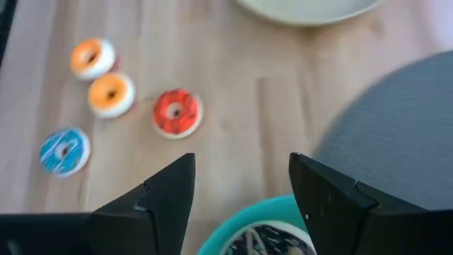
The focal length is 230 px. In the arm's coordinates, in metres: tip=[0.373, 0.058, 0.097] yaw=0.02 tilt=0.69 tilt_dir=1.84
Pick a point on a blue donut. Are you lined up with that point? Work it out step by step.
Blue donut: pixel (65, 147)
Spot straight below the gripper: (260, 182)
Gap right in the picture ≈ -0.187 m
Gap up in the picture ≈ 0.032 m
Picture right, in the arm's axes = (cos(yaw), sin(yaw)) = (cos(0.02), sin(0.02)) = (1.000, 0.020)
Picture up, in the arm's axes = (-sin(yaw), cos(yaw)) = (-0.020, 1.000)
Move = gap right × picture right + gap up × picture up = -0.187 × (1.000, 0.020) + 0.032 × (-0.020, 1.000) = (-0.188, 0.028) m
New position = tip + move = (0.373, 0.058) + (-0.188, 0.028) = (0.185, 0.086) m
Distance to move = √((-0.188)² + 0.028²) = 0.190 m
Lined up (within 0.02 m)? 0.190 ≥ 0.02, so no
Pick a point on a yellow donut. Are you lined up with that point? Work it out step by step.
Yellow donut: pixel (112, 89)
Spot straight below the gripper: (260, 182)
Gap right in the picture ≈ -0.145 m
Gap up in the picture ≈ 0.091 m
Picture right, in the arm's axes = (cos(yaw), sin(yaw)) = (cos(0.02), sin(0.02)) = (1.000, 0.020)
Picture up, in the arm's axes = (-sin(yaw), cos(yaw)) = (-0.020, 1.000)
Move = gap right × picture right + gap up × picture up = -0.145 × (1.000, 0.020) + 0.091 × (-0.020, 1.000) = (-0.147, 0.088) m
New position = tip + move = (0.373, 0.058) + (-0.147, 0.088) = (0.226, 0.146) m
Distance to move = √((-0.147)² + 0.088²) = 0.171 m
Lined up (within 0.02 m)? 0.171 ≥ 0.02, so no
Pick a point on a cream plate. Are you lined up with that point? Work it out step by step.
Cream plate: pixel (304, 13)
Spot straight below the gripper: (260, 182)
Gap right in the picture ≈ 0.051 m
Gap up in the picture ≈ 0.165 m
Picture right, in the arm's axes = (cos(yaw), sin(yaw)) = (cos(0.02), sin(0.02)) = (1.000, 0.020)
Picture up, in the arm's axes = (-sin(yaw), cos(yaw)) = (-0.020, 1.000)
Move = gap right × picture right + gap up × picture up = 0.051 × (1.000, 0.020) + 0.165 × (-0.020, 1.000) = (0.048, 0.166) m
New position = tip + move = (0.373, 0.058) + (0.048, 0.166) = (0.421, 0.224) m
Distance to move = √(0.048² + 0.166²) = 0.173 m
Lined up (within 0.02 m)? 0.173 ≥ 0.02, so no
